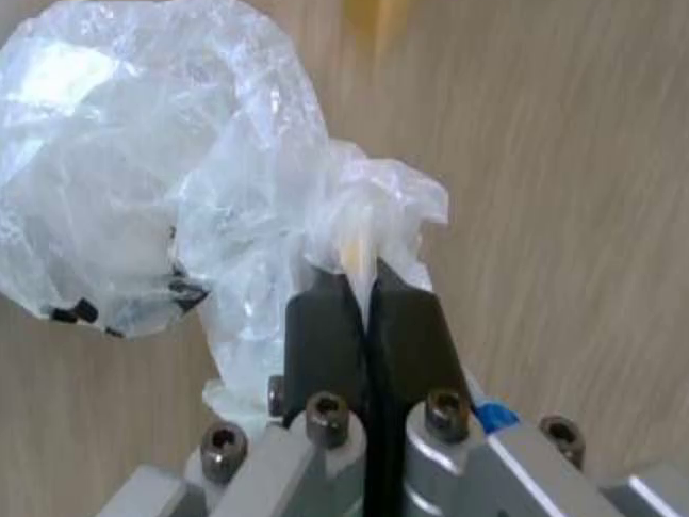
**When you look at this photo, can you tell me which of the two, the surface at 524,115 or the surface at 380,264, is positioned farther away from the camera that took it?
a: the surface at 380,264
b: the surface at 524,115**
b

**When you look at this photo, can you tell me which of the two, the surface at 557,114 or the surface at 255,160, is positioned farther away from the camera that took it?
a: the surface at 255,160
b: the surface at 557,114**
b

**When you look at this photo, can you tell me which of the two, the surface at 356,62 or the surface at 119,163, is positioned farther away from the camera that took it?
a: the surface at 356,62
b: the surface at 119,163**
a

**Distance, the surface at 380,264 to the surface at 356,62?
a: 9.2 in
b: 17.0 in**
a

